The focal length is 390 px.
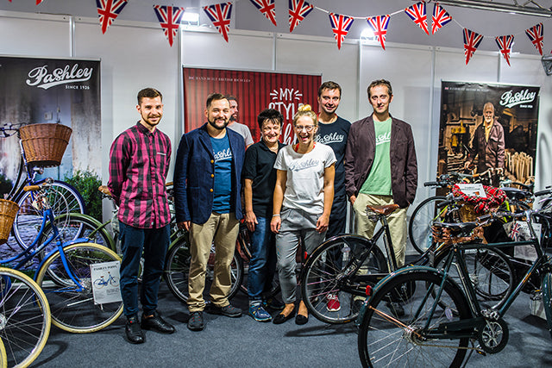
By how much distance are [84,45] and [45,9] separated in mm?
541

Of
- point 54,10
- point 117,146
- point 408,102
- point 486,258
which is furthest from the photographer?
point 408,102

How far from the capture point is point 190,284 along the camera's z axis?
9.72 feet

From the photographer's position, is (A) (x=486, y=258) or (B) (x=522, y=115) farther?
(B) (x=522, y=115)

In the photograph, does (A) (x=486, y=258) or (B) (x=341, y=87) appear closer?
(A) (x=486, y=258)

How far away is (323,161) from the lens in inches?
113

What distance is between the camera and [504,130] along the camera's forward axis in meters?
4.76

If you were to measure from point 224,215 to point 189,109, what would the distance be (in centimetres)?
155

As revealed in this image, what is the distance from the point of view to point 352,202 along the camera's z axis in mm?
3273

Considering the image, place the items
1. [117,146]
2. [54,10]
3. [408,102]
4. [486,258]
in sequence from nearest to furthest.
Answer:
[117,146], [486,258], [54,10], [408,102]

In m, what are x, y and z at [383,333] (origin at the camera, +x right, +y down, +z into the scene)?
(0.78, 1.08, 2.80)

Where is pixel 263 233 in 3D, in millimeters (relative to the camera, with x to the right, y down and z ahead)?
(-97, 381, 3006)

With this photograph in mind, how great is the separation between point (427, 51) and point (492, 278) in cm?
276

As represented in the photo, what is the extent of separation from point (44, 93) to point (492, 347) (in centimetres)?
418

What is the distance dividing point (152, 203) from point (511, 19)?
4087 mm

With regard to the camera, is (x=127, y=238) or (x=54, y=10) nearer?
(x=127, y=238)

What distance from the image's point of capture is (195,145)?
283 cm

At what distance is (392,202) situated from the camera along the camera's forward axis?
3.23m

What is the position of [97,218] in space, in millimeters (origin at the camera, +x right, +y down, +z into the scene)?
(-1804, 349, 3930)

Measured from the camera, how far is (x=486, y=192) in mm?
2908

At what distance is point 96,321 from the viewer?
299cm

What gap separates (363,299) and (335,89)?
171cm

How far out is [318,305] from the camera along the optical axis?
3.03m
